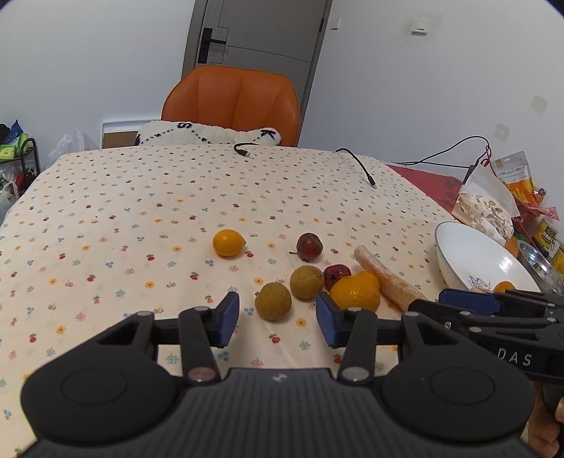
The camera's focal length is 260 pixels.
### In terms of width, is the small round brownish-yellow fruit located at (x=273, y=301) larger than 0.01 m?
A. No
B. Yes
B

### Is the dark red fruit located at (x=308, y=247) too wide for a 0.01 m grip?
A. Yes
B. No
A

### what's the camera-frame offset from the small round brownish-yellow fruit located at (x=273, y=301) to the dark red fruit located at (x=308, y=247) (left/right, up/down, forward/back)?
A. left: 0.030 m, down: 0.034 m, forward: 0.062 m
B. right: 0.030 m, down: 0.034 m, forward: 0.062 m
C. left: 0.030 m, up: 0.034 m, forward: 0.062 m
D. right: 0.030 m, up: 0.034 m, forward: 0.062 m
D

